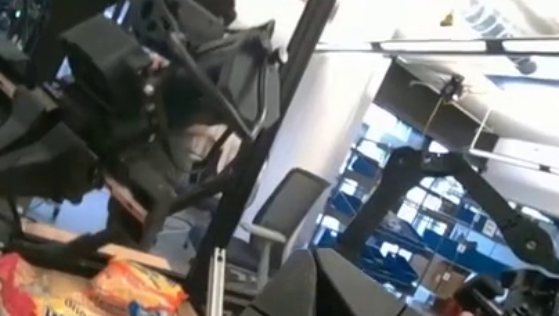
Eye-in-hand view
(1) Where along the depth axis is the surface at (543, 112), counting from the camera, in metres?
Solution: 4.51 m
(2) Estimate the real-world distance between the surface at (543, 112) and the surface at (507, 97). In metres, please.
Solution: 0.37 m
(3) I'm wondering how far the surface at (529, 180) is from the surface at (403, 110). In metres, please.
Solution: 1.59 m
(4) For the log: distance between the surface at (426, 93) and the surface at (540, 22), in metres?
Solution: 1.84 m
(5) How far from the camera would you say the surface at (529, 180) is, in metres?
Solution: 4.91 m
(6) i need the depth for the surface at (400, 38)
In metres, please.
Solution: 3.80 m
(7) Checking: how far is the surface at (403, 110) from my camera right now, in metres?
Solution: 4.98 m
(8) In this picture, how far from the camera is the surface at (507, 97), in metres?
Solution: 4.63 m
